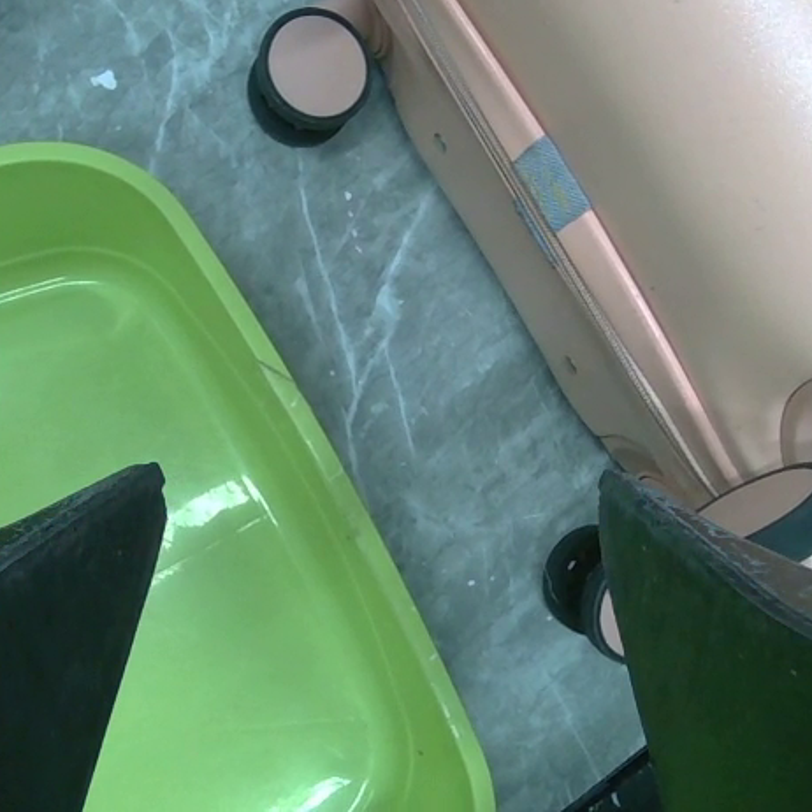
Q1. Is the wheel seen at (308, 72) to the left of the fingers?
1) Yes 2) No
A1. 1) Yes

Q2. Taking the luggage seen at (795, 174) as the fixed target, in which direction, right or left, must the wheel travel within the frame?
1) right 2) left
A2. 1) right

Q3. With the camera as the reference point, is the wheel closer or farther than the luggage?
1) farther 2) closer
A3. 1) farther

